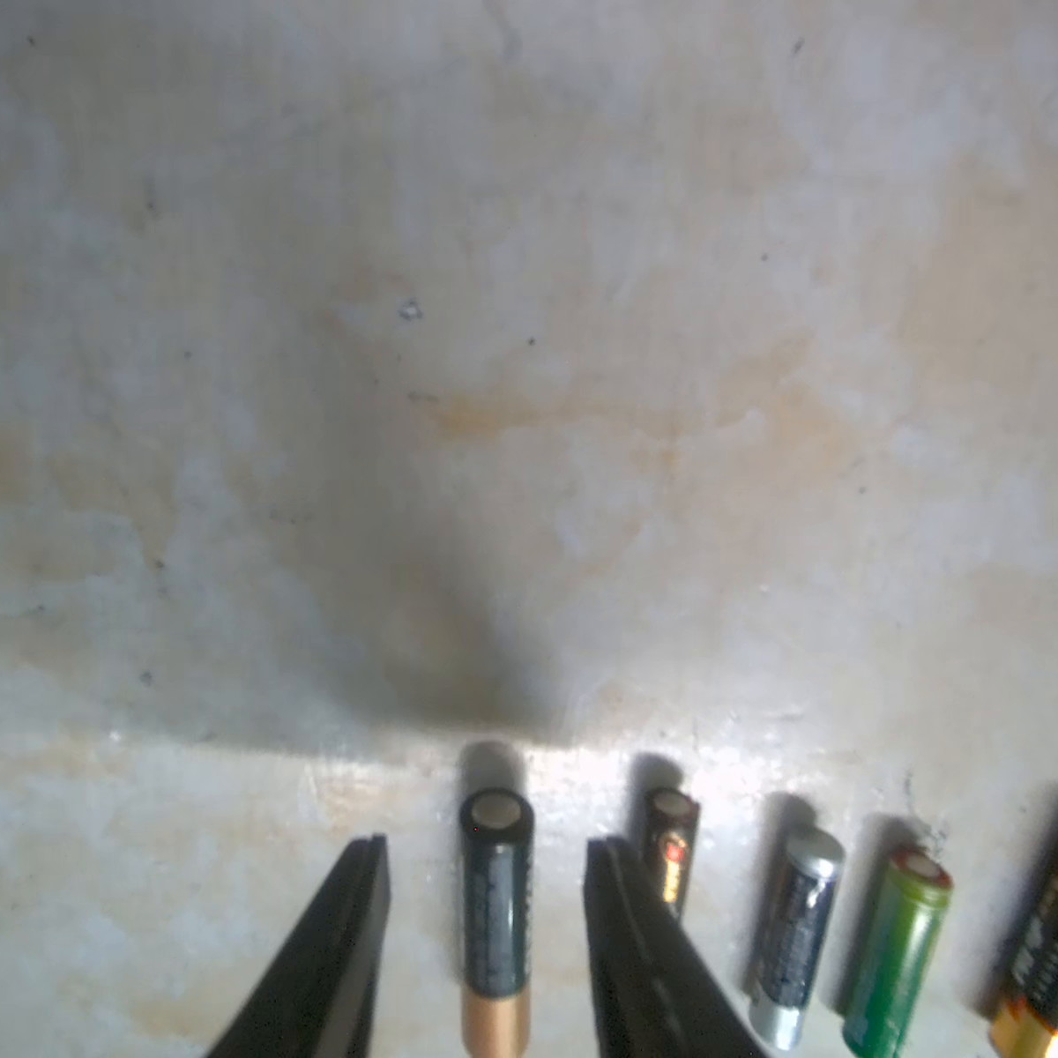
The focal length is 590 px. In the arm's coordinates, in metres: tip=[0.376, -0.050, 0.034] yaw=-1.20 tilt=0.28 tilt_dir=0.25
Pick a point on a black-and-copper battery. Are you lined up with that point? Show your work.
Black-and-copper battery: pixel (495, 916)
Where the gripper would land: (499, 834)
Error right in the image ≈ -0.001 m
Error up in the image ≈ -0.014 m
Image right, in the arm's axes = (cos(yaw), sin(yaw)) = (cos(-1.20), sin(-1.20)) = (0.362, -0.932)
Image up, in the arm's axes = (-sin(yaw), cos(yaw)) = (0.932, 0.362)
Move = error right · image right + error up · image up = -0.001 · (0.362, -0.932) + (-0.014) · (0.932, 0.362) = (-0.013, -0.004) m
New position = tip + move = (0.376, -0.050) + (-0.013, -0.004) = (0.363, -0.054) m
Length of the move = √((-0.013)² + (-0.004)²) = 0.014 m
Lined up (within 0.02 m)? 0.014 < 0.02, so yes
